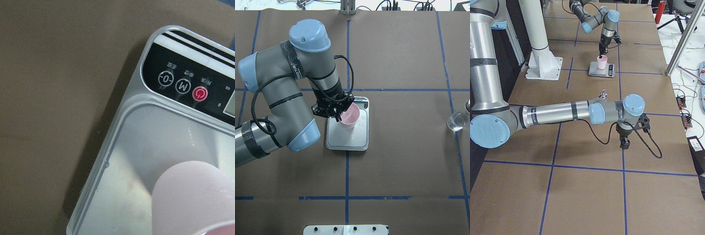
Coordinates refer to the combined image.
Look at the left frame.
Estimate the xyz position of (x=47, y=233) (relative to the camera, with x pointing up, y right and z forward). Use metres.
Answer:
(-0.109, -0.065, 0.274)

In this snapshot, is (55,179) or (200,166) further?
(55,179)

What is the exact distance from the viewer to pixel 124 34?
22.2 centimetres

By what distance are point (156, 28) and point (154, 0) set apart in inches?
0.80

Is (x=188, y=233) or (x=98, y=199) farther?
(x=98, y=199)

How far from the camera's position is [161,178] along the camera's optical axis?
0.208 m

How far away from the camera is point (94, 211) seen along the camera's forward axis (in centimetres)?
22.8

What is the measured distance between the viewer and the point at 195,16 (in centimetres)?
21.7

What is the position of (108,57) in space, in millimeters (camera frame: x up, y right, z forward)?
(48, -7, 227)

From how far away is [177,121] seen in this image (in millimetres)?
207

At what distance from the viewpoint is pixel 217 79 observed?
0.211 meters

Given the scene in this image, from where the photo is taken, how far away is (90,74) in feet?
0.759

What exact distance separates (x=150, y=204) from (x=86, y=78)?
113mm

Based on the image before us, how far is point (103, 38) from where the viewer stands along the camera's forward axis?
223 mm

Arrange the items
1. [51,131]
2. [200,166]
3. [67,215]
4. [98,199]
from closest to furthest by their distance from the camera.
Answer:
[200,166]
[98,199]
[51,131]
[67,215]

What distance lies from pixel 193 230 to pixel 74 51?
0.158 metres

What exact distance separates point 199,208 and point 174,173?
0.184ft

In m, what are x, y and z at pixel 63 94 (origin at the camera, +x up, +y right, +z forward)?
(0.019, -0.044, 0.236)

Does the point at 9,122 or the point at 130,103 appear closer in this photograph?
the point at 130,103

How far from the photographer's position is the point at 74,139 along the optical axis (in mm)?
247

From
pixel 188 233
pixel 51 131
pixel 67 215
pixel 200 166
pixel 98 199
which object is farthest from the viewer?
pixel 67 215
